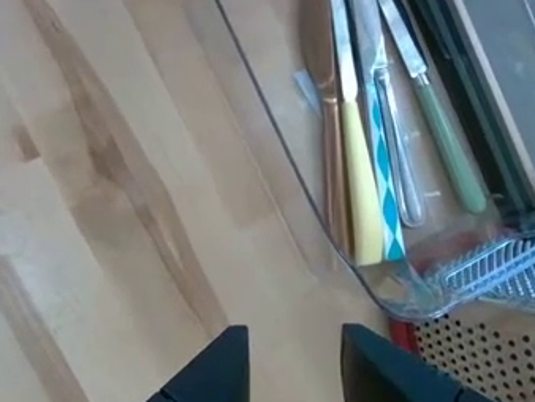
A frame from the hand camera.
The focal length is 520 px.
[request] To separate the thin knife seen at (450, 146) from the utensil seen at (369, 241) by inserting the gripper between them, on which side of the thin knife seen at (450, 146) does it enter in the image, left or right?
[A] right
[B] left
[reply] [B]
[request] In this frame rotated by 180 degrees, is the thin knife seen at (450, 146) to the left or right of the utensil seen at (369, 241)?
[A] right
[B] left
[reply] [B]
